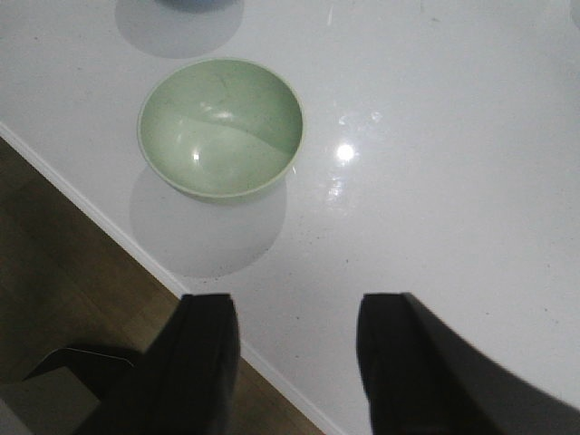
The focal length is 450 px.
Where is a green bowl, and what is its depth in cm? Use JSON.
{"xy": [220, 129], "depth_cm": 42.7}
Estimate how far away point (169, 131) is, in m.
0.392
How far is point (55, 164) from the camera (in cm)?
40.6
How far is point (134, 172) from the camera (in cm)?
40.5
